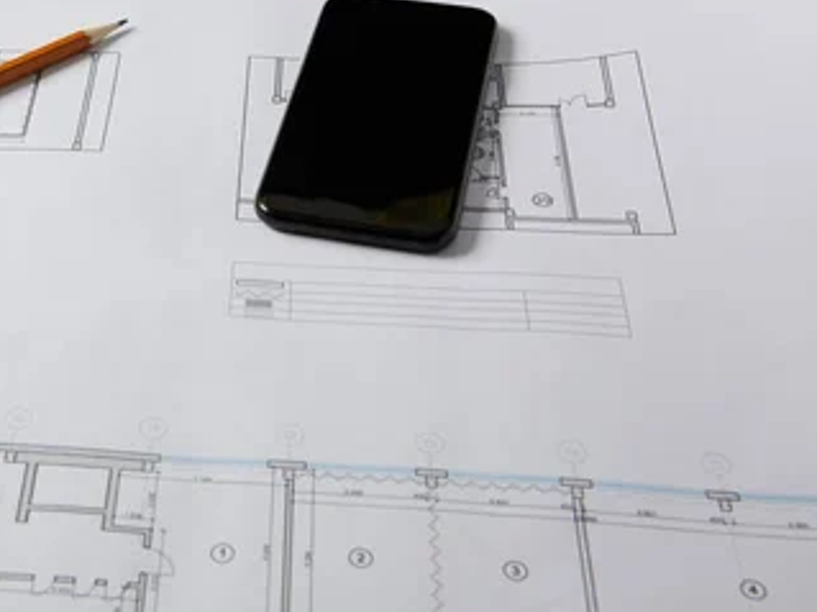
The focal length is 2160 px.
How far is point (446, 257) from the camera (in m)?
0.81
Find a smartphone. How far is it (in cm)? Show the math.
Location: (380, 124)
Opposite edges: (331, 236), (436, 3)
Apparent size = √((436 − 331)² + (236 − 3)²) = 256 px
Physical size ≈ 10.1 cm
Depth = focal length × physical size / apparent size = 2160 × 10.1 / 256 = 85.2 cm
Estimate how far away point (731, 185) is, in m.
0.82
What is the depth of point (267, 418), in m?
0.77
